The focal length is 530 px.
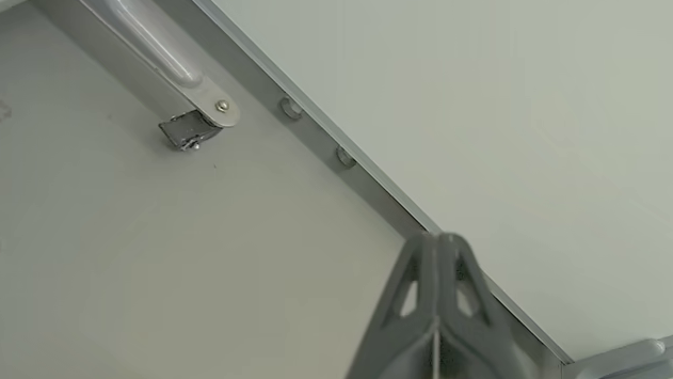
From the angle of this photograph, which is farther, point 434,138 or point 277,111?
point 277,111

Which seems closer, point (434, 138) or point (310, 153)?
point (434, 138)

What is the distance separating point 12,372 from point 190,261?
0.194 meters

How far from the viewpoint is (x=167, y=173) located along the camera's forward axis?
633mm

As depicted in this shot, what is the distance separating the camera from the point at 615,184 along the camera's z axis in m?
0.647

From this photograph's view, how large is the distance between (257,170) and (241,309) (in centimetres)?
20.0

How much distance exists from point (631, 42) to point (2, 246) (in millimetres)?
654

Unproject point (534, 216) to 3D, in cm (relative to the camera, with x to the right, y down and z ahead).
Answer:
(29.0, 3.7, 72.1)

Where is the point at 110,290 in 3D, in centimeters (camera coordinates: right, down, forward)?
(-21.4, 9.8, 53.0)

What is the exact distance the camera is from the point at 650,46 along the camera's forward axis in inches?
21.05

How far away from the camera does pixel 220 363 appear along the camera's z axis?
0.561 meters

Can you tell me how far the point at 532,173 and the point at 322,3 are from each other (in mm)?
347

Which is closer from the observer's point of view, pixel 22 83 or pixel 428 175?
pixel 22 83

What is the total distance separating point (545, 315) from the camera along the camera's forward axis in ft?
2.747

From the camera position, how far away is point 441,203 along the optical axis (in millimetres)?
764

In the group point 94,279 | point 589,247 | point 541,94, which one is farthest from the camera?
point 589,247

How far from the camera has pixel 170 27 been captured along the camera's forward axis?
73.8 centimetres

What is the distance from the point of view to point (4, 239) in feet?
1.627

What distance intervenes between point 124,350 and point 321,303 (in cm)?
25.0

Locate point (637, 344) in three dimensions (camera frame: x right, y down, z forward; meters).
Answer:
(0.517, 0.266, 0.808)

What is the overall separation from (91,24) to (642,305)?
0.859m

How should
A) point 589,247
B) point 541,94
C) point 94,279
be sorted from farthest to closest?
point 589,247
point 541,94
point 94,279

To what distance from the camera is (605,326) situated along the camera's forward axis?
808mm
